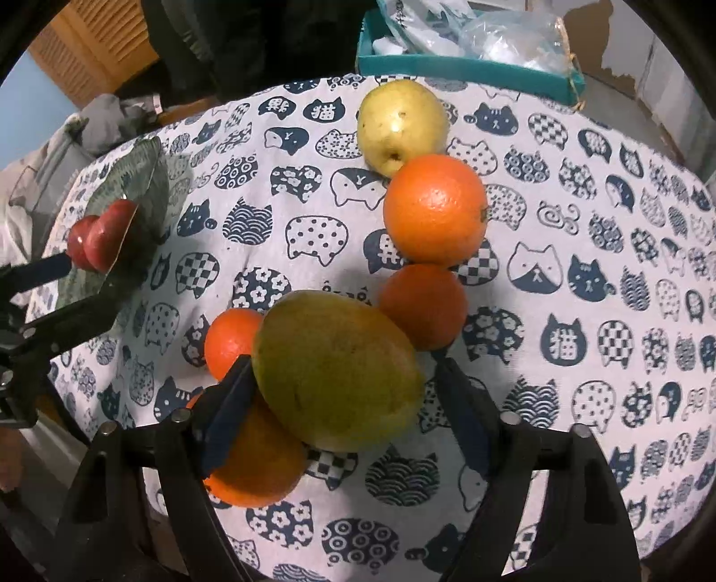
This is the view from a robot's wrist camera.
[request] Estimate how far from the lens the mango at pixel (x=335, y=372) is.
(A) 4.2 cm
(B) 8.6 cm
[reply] (B)
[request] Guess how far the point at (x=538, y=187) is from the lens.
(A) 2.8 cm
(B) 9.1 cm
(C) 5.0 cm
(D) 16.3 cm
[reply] (D)
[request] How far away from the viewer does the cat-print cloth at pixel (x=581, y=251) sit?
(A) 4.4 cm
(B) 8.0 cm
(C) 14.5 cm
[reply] (C)
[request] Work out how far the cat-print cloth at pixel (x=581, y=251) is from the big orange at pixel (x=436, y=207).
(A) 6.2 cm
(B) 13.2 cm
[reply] (B)
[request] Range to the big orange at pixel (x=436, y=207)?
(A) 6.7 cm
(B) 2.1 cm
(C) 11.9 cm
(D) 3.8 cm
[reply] (C)
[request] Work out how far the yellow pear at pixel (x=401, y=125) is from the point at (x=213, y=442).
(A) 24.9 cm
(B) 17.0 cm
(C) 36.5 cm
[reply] (B)
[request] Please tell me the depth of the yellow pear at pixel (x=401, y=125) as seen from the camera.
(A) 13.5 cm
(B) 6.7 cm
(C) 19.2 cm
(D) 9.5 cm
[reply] (A)
